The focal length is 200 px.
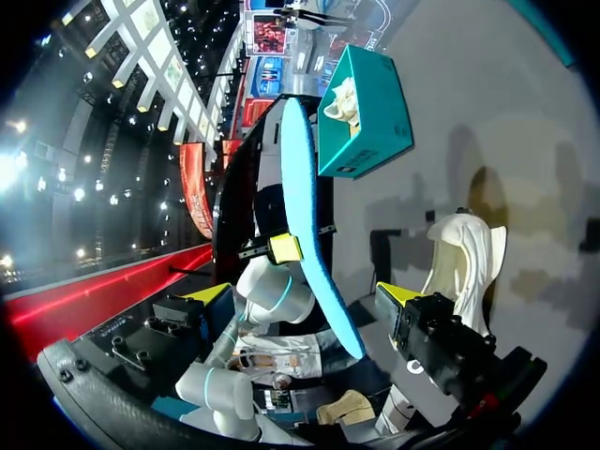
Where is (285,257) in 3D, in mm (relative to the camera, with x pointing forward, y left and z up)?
(186, 18, -39)

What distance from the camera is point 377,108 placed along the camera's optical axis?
37.1 centimetres

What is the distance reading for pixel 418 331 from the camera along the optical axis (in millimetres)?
60

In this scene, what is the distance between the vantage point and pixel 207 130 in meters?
6.29

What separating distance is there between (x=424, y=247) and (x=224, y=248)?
2700 mm

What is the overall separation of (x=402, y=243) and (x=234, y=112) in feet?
24.93

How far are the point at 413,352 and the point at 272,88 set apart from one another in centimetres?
744.9

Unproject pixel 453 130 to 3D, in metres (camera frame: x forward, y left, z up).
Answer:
(0.261, -0.271, 0.155)

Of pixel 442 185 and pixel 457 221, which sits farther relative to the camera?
pixel 442 185

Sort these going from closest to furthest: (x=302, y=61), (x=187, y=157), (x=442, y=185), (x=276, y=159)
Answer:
(x=442, y=185), (x=276, y=159), (x=302, y=61), (x=187, y=157)

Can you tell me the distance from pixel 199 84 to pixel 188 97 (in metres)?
0.79

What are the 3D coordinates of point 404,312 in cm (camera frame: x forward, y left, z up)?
(7.5, -4.6, -4.5)

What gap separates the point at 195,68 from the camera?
16.541 ft

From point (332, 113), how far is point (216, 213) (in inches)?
93.30

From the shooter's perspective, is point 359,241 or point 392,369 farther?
point 359,241

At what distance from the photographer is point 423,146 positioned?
354mm

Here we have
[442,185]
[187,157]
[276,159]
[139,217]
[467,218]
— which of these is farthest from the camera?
[187,157]

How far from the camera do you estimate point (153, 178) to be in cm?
461.9

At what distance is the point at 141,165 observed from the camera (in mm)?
4076

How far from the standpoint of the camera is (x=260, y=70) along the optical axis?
573.1 centimetres

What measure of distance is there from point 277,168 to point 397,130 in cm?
240.2

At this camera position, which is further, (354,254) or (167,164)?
(167,164)

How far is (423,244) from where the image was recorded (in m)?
0.36
